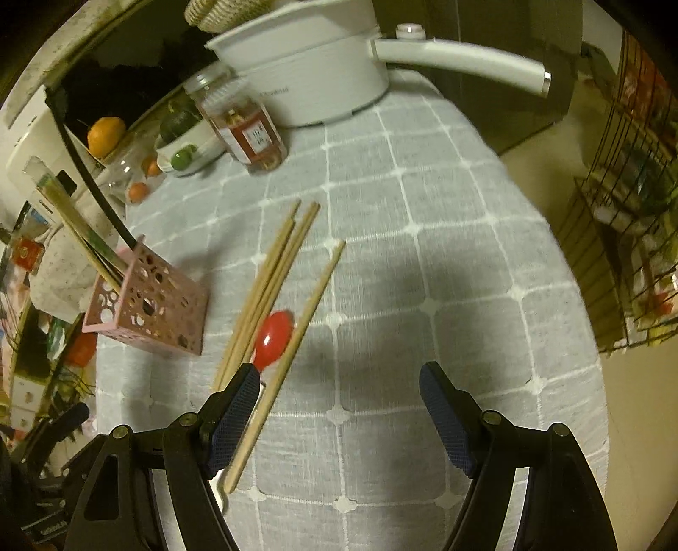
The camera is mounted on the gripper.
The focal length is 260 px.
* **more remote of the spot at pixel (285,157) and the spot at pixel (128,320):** The spot at pixel (285,157)
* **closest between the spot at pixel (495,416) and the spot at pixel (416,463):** The spot at pixel (495,416)
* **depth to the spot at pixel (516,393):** 14.0 cm
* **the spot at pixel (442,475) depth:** 13.4 cm
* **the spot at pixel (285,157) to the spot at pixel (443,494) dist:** 36.9 cm
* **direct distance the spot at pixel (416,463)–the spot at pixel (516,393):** 8.3 cm
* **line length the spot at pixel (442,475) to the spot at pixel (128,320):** 23.9 cm
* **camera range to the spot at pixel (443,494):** 12.7 cm
